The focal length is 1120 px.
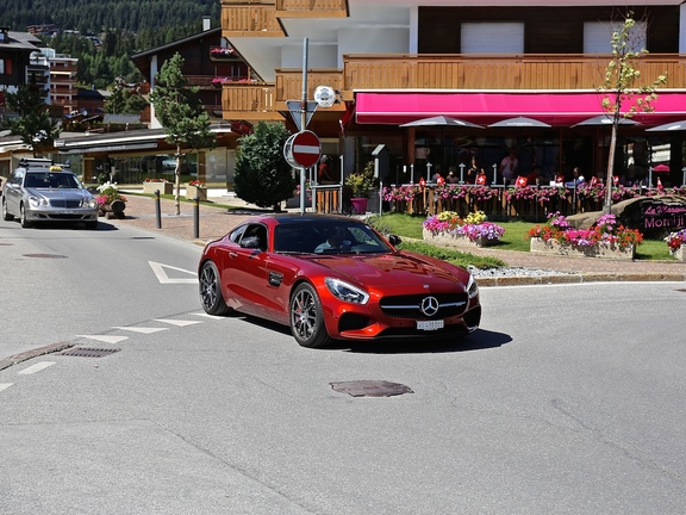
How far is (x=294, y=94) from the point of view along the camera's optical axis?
38844 mm

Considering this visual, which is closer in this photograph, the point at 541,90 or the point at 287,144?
the point at 287,144

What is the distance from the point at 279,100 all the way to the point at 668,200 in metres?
16.0

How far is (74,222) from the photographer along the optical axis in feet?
110

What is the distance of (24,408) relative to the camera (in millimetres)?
8391

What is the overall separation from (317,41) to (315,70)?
6.57 meters

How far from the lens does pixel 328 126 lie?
43969mm

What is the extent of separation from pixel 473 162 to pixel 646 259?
10.7 metres

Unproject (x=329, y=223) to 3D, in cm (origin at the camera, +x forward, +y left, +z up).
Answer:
(1323, 16, 40)

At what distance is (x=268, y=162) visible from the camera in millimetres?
40281

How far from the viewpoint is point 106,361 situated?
1073 centimetres

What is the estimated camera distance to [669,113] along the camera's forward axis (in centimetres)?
3288

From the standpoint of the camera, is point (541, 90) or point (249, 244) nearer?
point (249, 244)

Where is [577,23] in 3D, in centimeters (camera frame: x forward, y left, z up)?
(3875, -809, 809)

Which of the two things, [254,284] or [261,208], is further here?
[261,208]

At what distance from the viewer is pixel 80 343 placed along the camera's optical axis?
39.0 feet

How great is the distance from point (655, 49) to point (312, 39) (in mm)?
13506

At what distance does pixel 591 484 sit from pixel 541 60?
30046 millimetres

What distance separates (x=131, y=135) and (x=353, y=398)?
2642 inches

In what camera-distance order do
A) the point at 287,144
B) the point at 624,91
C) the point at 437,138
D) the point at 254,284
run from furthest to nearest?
the point at 437,138 → the point at 624,91 → the point at 287,144 → the point at 254,284

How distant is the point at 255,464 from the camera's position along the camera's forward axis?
22.1ft

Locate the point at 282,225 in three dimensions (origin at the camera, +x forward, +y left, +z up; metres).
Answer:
(13.15, 0.71, 0.37)

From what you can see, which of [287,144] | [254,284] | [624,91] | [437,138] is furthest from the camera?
[437,138]
